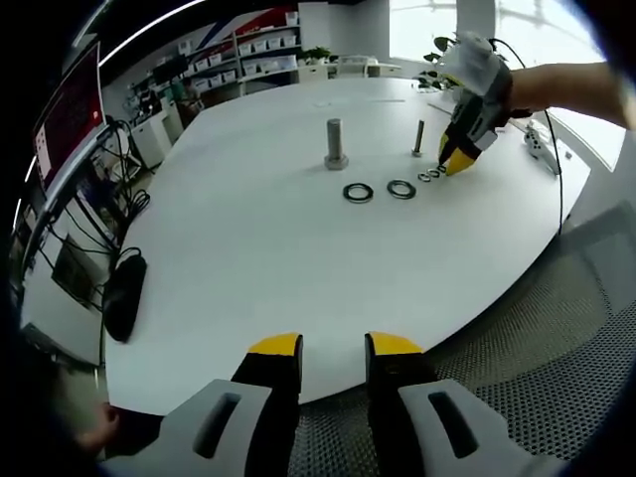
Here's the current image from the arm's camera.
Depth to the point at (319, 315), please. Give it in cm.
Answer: 15.7 cm
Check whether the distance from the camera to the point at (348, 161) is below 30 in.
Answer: Yes
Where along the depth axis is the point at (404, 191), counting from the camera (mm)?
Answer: 239 mm
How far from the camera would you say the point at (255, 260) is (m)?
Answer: 0.192 m
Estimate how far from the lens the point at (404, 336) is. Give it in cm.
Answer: 14.1 cm
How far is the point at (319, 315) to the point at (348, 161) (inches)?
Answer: 8.4 in
